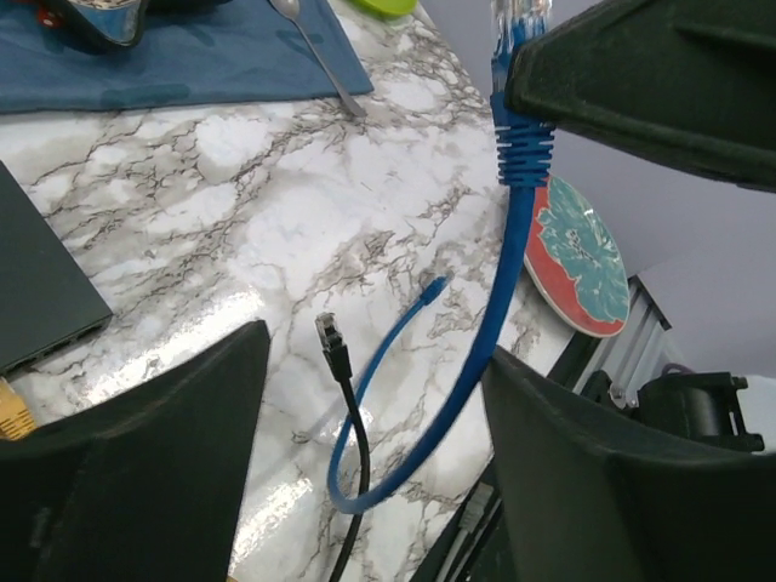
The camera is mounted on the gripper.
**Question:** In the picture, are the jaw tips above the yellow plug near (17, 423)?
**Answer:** Yes

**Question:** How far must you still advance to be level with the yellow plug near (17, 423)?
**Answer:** About 1.3 cm

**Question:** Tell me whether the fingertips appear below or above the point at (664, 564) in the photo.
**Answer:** Above

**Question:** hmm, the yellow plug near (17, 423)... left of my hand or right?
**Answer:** Left

